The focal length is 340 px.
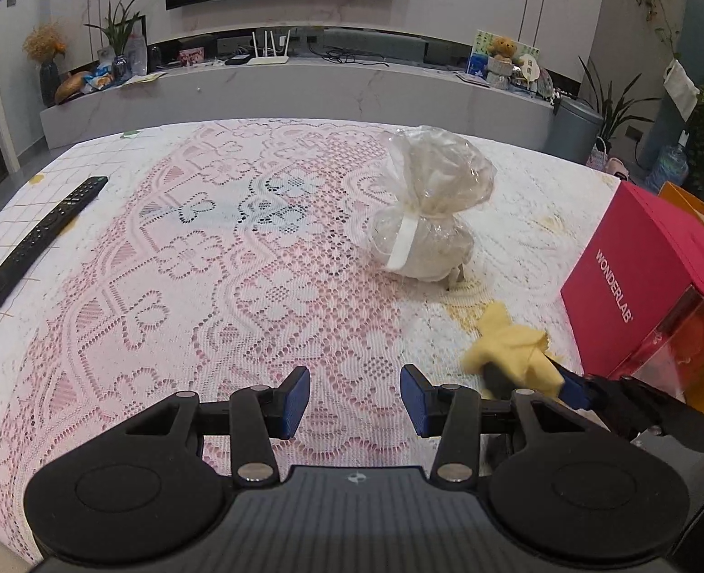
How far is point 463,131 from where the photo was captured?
1476 mm

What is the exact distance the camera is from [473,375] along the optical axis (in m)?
0.194

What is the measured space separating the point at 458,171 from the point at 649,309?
148 mm

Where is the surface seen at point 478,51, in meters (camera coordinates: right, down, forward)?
(0.634, -1.200, 1.336)

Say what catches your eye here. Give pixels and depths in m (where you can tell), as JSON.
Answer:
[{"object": "cloth", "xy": [514, 348], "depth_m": 0.167}, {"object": "ribbon", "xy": [403, 243]}, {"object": "black remote", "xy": [42, 239]}]

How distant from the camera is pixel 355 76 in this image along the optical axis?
1323mm

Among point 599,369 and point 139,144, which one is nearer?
point 599,369

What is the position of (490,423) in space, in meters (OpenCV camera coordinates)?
(0.040, 0.039, 0.086)

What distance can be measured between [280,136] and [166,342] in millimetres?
326

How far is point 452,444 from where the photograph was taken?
6.9 centimetres

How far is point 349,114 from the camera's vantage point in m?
1.458

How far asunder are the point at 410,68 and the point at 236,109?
0.868m

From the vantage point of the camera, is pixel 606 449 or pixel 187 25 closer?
pixel 606 449

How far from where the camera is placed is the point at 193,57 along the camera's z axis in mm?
1396

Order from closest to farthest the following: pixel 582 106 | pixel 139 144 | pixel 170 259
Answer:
pixel 170 259 → pixel 139 144 → pixel 582 106

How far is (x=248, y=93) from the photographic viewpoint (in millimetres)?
1380

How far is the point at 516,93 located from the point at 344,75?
0.839 meters

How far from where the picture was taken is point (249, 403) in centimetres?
8.8
